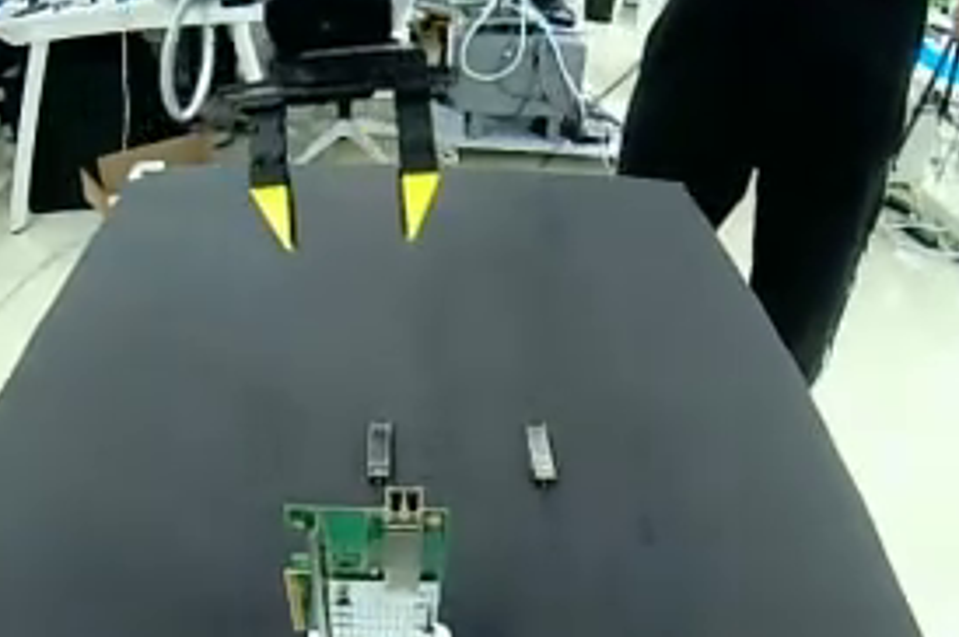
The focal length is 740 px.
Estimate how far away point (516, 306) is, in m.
0.633
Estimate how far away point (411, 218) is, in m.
0.401
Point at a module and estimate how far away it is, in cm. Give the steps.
Pixel: (369, 572)
Endpoints: (285, 579), (442, 579)
Apparent size = 442 - 285 = 157 px
Actual size ≈ 6.8 cm
Distance from the camera = focal length * actual size / apparent size = 740 * 6.8 / 157 = 32.1 cm
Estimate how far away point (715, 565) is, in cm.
43.5
